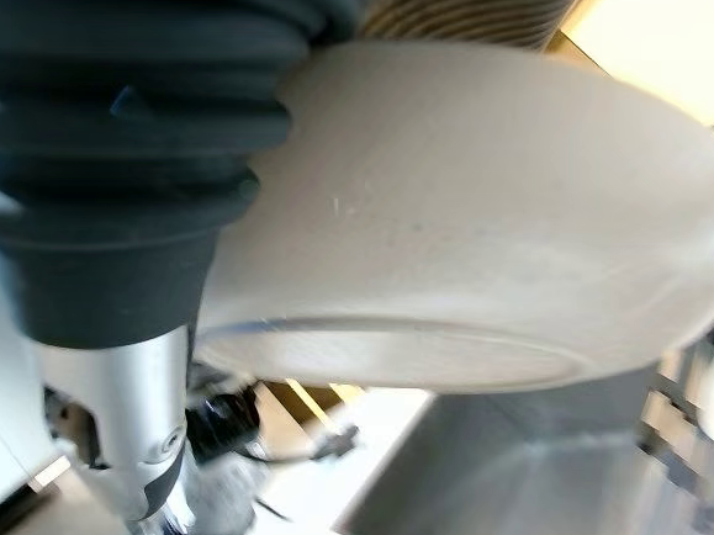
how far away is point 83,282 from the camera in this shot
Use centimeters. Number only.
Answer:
7.2
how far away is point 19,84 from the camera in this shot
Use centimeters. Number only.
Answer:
5.4
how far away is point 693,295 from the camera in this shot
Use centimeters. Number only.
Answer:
13.3
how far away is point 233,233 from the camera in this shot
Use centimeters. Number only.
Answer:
12.2
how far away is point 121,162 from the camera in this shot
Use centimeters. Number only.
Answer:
6.2
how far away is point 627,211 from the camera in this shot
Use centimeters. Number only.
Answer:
11.6
